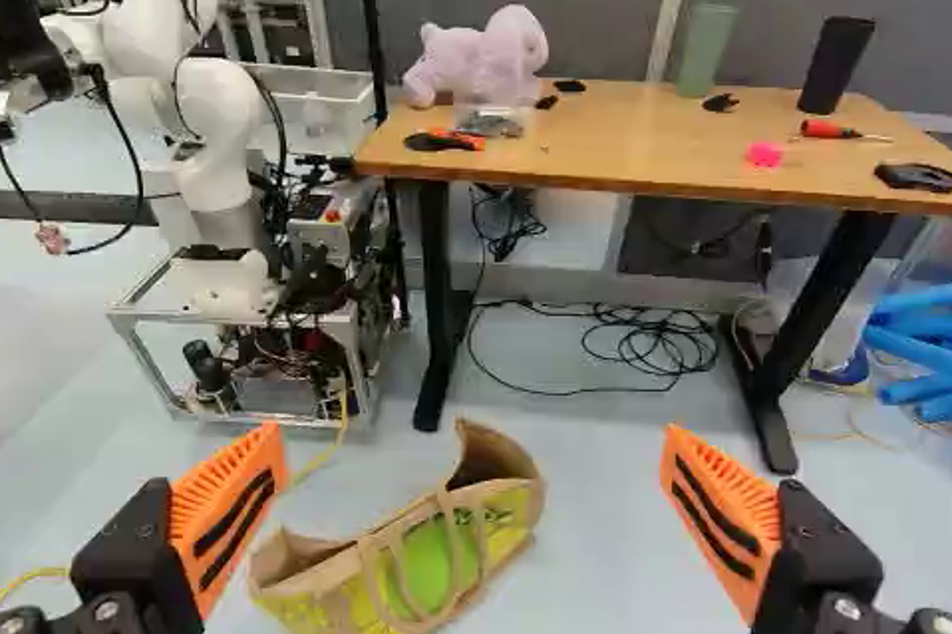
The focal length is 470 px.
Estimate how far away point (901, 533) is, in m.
1.032
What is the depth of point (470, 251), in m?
1.601
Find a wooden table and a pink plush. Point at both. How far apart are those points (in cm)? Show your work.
Wooden table: pixel (613, 140), depth ≈ 87.4 cm
Pink plush: pixel (479, 50), depth ≈ 92.4 cm
Difference across the image ≈ 31.4 cm
Depth difference = 92.4 − 87.4 = 5.0 cm
Straight-line distance = √(difference across the image² + depth difference²) = √(31.4² + 5.0²) = 31.8 cm
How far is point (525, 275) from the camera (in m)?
1.631
